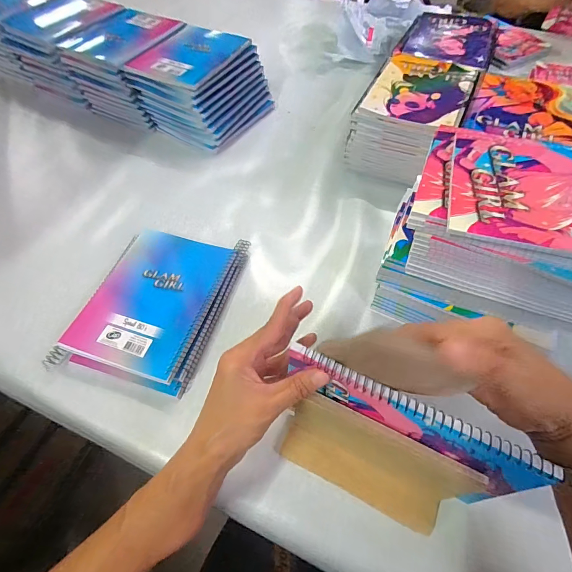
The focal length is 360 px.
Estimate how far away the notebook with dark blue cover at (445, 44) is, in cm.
67.5
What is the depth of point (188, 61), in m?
0.656
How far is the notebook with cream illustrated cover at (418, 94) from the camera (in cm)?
57.6
